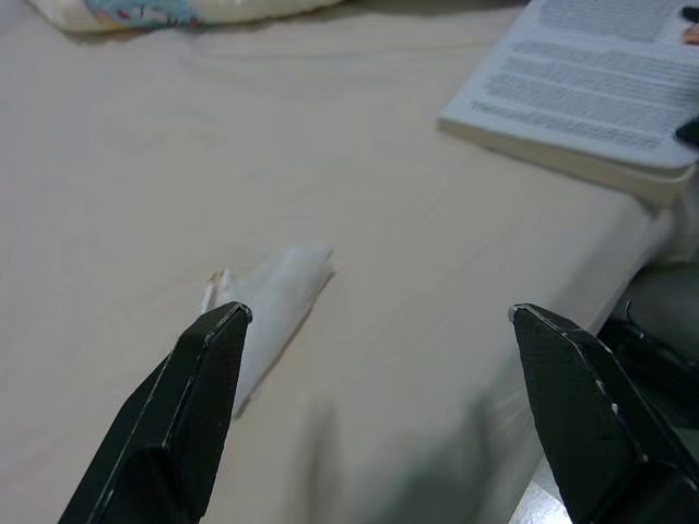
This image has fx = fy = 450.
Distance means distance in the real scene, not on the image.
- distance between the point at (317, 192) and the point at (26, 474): 24 centimeters
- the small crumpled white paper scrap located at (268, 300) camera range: 26 centimeters
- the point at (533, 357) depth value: 10 centimeters
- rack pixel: Rack not visible
